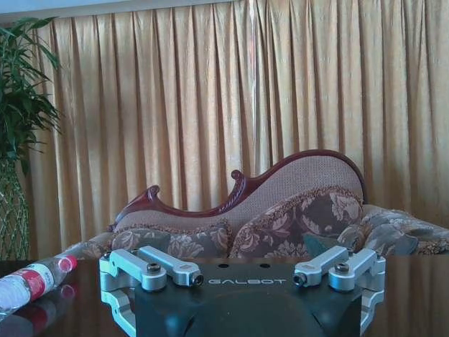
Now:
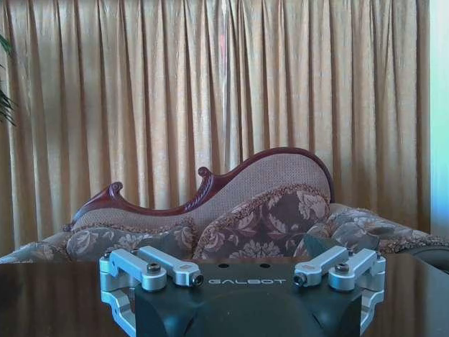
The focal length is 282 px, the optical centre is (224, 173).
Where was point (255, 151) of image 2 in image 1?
[285, 154]
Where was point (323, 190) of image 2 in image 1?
[356, 192]
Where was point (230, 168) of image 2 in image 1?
[260, 171]
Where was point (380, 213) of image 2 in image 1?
[415, 215]
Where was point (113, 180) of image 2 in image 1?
[149, 184]
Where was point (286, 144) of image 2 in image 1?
[316, 146]
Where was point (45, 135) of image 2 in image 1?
[86, 142]
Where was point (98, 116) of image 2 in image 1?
[134, 122]
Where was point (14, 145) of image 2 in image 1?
[59, 152]
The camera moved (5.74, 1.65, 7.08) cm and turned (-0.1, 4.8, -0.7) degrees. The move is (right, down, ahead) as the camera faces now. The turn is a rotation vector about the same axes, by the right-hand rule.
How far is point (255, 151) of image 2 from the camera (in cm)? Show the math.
In image 1: (285, 154)
Lens distortion: small
With the camera's turn undone = (285, 154) rotated by (0.1, -4.8, 0.7) degrees = (261, 154)
Parallax in x = 261 - 255 = 6 px, too small to triangulate
Estimated depth ≈ 232.9 cm
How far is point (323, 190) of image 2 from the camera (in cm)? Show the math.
In image 1: (356, 192)
Lens distortion: small
With the camera's turn undone = (356, 192) rotated by (0.1, -4.8, 0.7) degrees = (328, 192)
Parallax in x = 328 - 323 = 5 px, too small to triangulate
Estimated depth ≈ 171.5 cm
